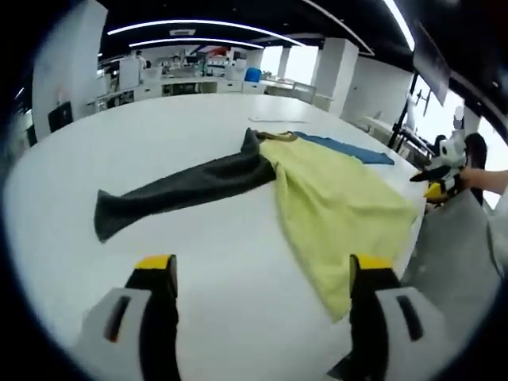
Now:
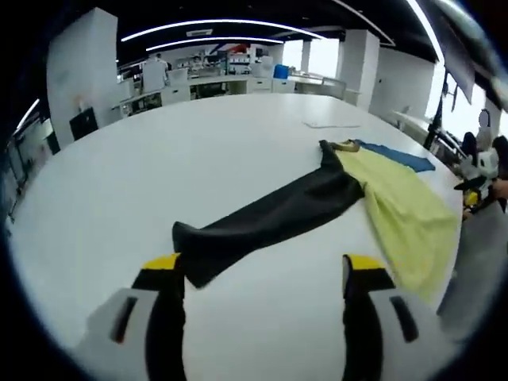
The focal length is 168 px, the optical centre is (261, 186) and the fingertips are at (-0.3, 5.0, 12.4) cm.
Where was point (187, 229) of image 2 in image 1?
[106, 195]
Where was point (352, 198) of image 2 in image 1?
[262, 179]
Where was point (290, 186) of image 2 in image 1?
[201, 166]
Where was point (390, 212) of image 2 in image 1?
[307, 195]
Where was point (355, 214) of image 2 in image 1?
[259, 193]
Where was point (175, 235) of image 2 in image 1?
[97, 201]
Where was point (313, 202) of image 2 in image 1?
[213, 178]
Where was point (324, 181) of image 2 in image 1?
[230, 161]
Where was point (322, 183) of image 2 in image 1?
[228, 163]
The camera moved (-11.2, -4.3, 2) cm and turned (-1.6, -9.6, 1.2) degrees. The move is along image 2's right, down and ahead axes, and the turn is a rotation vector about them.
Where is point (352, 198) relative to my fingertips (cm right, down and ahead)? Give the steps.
In image 1: (262, 179)
Lens distortion: too large to triangulate
Estimated depth ≈ 26.2 cm
Right of the camera ≈ 16.0 cm
Down from the camera ≈ 2.2 cm
Offset = (right, down, depth) - fingertips = (16.0, 2.2, 26.2) - (-0.3, 5.0, 12.4) = (16.3, -2.8, 13.8) cm
Would closing now pinch that exact spot? no
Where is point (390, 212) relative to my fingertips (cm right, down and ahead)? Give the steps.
In image 1: (307, 195)
Lens distortion: too large to triangulate
Estimated depth ≈ 23.3 cm
Right of the camera ≈ 23.1 cm
Down from the camera ≈ 4.7 cm
Offset = (right, down, depth) - fingertips = (23.1, 4.7, 23.3) - (-0.3, 5.0, 12.4) = (23.4, -0.3, 10.9) cm
Would closing now pinch that exact spot? no
